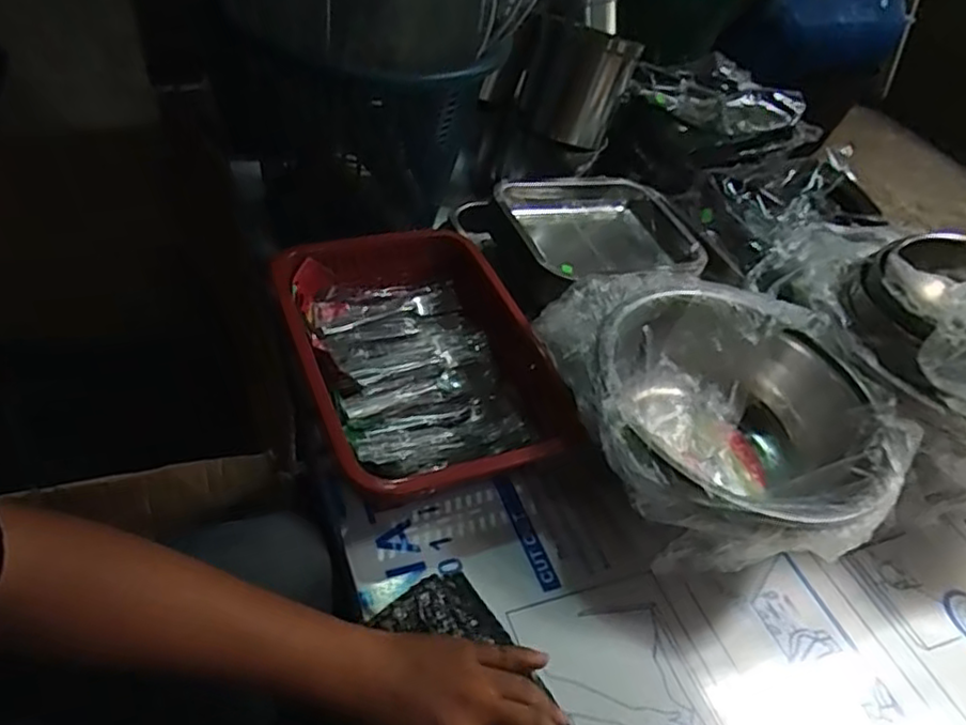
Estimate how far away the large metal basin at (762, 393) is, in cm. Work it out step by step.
Opposite edges: (599, 408), (879, 410)
Physical size ~ 27.7 cm
Size in pixels = sqrt((879 - 599)**2 + (410 - 408)**2) = 280 px
Focal length ~ 680 px
Depth = focal length * physical size / size in pixels = 680 * 27.7 / 280 = 67.3 cm
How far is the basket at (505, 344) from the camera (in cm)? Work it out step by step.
Opposite edges: (385, 233), (467, 481)
Physical size ~ 28.1 cm
Size in pixels = sqrt((467 - 385)**2 + (481 - 233)**2) = 261 px
Depth = focal length * physical size / size in pixels = 680 * 28.1 / 261 = 73.2 cm
